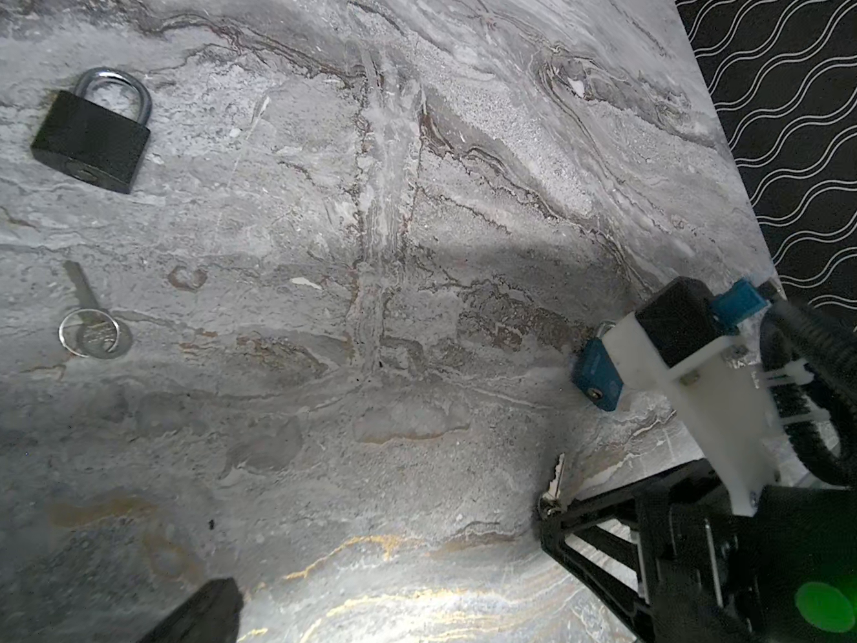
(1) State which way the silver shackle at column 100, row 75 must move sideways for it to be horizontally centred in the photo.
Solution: right
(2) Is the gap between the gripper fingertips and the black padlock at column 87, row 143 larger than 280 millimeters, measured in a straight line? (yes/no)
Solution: no
